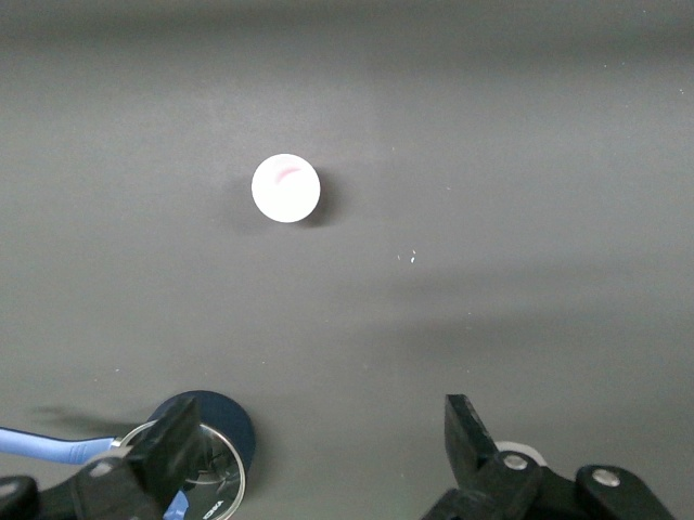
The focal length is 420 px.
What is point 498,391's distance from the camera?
1.993 ft

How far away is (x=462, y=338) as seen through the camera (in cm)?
59.2

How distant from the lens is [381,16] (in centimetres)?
51.2

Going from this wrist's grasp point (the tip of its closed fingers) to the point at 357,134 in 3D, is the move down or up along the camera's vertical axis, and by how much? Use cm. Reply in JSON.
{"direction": "up", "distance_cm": 22.9}

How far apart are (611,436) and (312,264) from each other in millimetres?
512

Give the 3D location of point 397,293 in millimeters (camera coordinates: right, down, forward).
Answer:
(65, 39, 579)

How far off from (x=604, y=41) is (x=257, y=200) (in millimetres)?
470

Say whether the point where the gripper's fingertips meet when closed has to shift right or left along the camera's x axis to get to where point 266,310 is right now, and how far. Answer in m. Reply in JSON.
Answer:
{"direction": "left", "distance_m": 0.106}

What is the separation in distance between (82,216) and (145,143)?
0.13m

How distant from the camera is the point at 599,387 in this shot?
60.7cm

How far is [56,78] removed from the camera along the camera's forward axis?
52.3 cm

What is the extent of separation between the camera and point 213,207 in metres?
0.56

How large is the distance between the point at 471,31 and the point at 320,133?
0.22 metres

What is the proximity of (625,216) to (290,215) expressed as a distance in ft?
1.46

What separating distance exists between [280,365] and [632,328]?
19.80 inches

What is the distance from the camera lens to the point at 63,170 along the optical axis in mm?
544

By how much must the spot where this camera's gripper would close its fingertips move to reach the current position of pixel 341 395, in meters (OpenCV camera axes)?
(-0.003, 0.128, 0.443)

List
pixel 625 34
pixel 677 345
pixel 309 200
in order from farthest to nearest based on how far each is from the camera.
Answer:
pixel 677 345, pixel 625 34, pixel 309 200

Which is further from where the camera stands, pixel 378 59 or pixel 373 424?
pixel 373 424

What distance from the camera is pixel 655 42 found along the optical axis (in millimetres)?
518

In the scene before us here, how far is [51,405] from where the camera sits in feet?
1.99

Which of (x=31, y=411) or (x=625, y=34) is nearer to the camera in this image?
(x=625, y=34)

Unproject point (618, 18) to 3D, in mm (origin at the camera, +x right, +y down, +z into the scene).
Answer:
(330, -303, 513)

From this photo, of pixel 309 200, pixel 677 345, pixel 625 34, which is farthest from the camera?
pixel 677 345

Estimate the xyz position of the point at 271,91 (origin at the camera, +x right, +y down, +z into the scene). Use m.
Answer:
(-0.099, -0.219, 0.528)

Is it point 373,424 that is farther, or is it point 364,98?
point 373,424

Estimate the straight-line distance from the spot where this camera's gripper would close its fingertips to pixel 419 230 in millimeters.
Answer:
426
